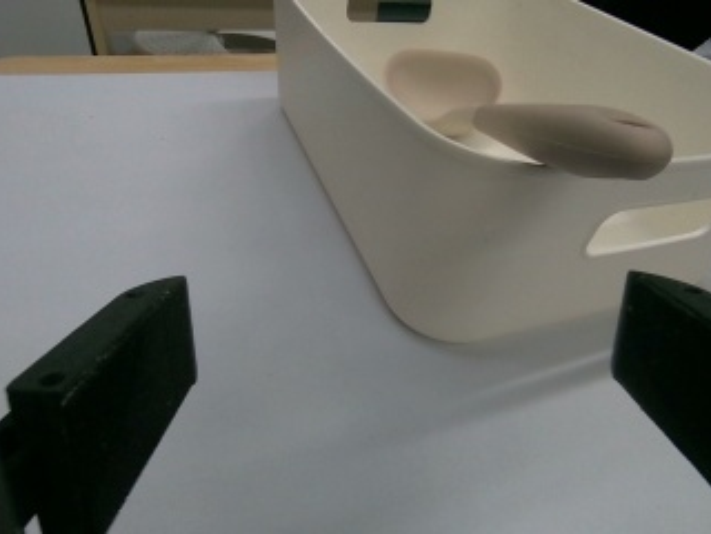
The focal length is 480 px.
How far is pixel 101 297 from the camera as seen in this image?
0.207 meters

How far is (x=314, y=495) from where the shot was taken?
15.7cm

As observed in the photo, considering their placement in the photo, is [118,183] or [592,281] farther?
[118,183]

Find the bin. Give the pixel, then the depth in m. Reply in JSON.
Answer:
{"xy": [505, 223], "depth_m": 0.156}

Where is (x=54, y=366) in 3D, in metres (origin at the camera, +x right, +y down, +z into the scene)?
(-0.041, 0.013, 0.065)

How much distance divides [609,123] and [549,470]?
12.8 cm

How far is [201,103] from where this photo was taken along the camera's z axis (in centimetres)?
34.9

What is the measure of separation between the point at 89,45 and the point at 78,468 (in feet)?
4.827

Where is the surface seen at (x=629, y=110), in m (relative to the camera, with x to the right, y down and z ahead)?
(0.168, -0.096, 0.294)

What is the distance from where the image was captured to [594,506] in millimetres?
166

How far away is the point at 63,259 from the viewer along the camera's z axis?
0.724 ft

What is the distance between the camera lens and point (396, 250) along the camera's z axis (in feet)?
0.634

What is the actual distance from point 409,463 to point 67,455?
0.131m

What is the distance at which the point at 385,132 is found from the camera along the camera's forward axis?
0.175 meters

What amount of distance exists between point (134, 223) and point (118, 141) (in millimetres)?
86

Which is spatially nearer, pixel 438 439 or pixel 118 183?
pixel 438 439

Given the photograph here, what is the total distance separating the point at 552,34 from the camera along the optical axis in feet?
1.122

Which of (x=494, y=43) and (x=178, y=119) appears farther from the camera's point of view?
(x=494, y=43)
